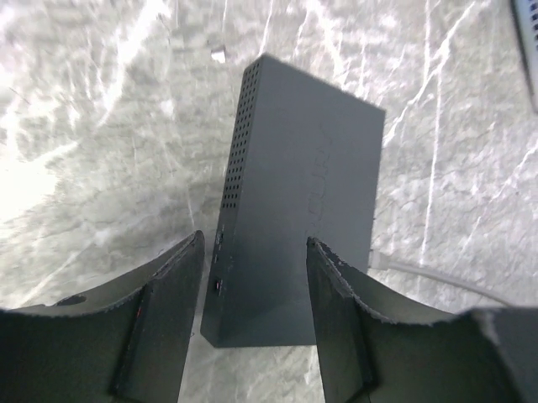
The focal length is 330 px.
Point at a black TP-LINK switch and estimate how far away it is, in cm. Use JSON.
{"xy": [305, 150], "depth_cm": 19.1}
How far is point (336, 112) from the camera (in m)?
0.204
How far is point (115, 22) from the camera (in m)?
0.166
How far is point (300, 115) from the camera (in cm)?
19.0
